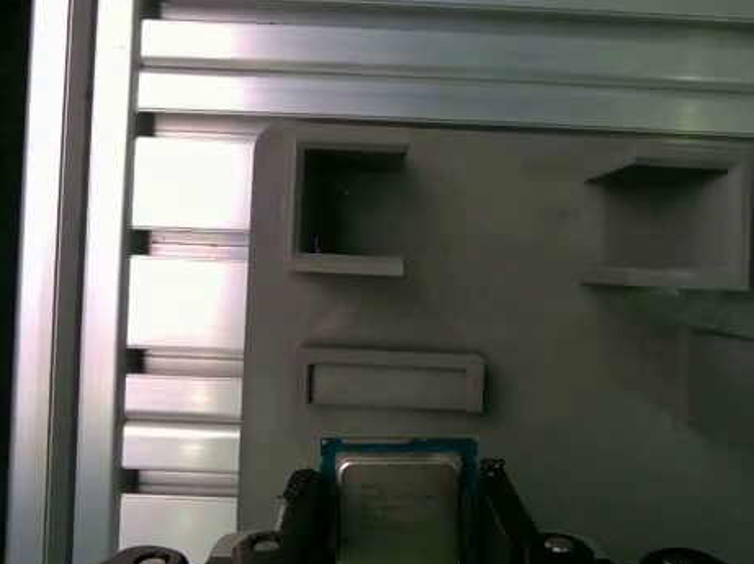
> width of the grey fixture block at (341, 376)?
1.7 cm
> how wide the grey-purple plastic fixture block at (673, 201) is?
4.8 cm
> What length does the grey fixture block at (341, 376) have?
5.5 cm
